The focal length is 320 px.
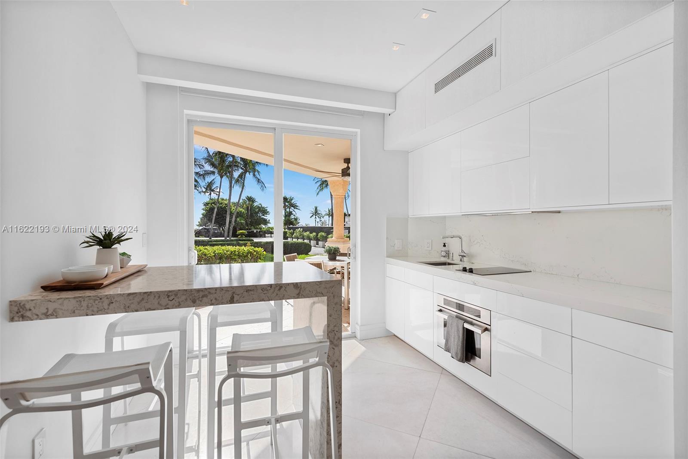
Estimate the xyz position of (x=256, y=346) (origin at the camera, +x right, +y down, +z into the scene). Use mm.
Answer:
(-393, 524, 1452)

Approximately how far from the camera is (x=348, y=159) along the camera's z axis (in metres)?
3.81

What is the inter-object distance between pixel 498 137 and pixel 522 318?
1360mm

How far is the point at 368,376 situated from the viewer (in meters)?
2.76

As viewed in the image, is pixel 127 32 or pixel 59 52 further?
pixel 127 32

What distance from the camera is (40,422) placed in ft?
4.61

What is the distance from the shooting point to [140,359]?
132cm

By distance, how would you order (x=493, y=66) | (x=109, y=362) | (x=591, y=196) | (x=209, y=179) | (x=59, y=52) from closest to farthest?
(x=109, y=362), (x=59, y=52), (x=591, y=196), (x=493, y=66), (x=209, y=179)

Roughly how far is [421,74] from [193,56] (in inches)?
79.0

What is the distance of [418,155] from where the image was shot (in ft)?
11.9

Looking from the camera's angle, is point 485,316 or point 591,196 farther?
point 485,316

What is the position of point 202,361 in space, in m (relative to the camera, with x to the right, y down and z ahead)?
(-1.34, 1.25, 3.07)

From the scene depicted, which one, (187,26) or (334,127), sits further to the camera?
(334,127)

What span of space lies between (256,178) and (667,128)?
3.06 meters

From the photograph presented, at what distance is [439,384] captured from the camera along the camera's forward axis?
104 inches

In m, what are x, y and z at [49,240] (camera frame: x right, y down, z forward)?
(-1.34, 0.05, 1.47)

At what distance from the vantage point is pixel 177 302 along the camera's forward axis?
1.30 m

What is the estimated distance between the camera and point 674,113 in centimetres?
132

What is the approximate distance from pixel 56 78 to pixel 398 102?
2789 millimetres

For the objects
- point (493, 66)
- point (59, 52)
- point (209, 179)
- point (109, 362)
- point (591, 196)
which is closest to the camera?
point (109, 362)

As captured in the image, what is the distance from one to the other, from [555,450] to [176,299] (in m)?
2.20

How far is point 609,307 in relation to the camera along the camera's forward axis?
1533mm

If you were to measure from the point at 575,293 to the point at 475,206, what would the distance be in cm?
112
